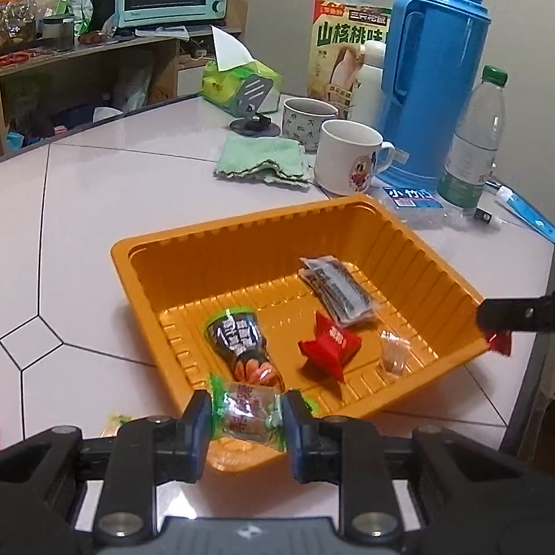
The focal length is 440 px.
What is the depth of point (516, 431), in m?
0.320
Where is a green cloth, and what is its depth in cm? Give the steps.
Location: (267, 158)
Edge pixels: (221, 155), (305, 162)
Apparent size = √((305 − 221)² + (162 − 155)²) = 84 px
Real size ≈ 11.7 cm
Distance = focal length × real size ÷ apparent size = 440 × 11.7 ÷ 84 = 61.3 cm
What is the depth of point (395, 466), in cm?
9.3
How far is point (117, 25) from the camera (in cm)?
105.7
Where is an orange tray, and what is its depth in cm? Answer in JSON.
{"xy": [180, 276], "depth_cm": 37.4}
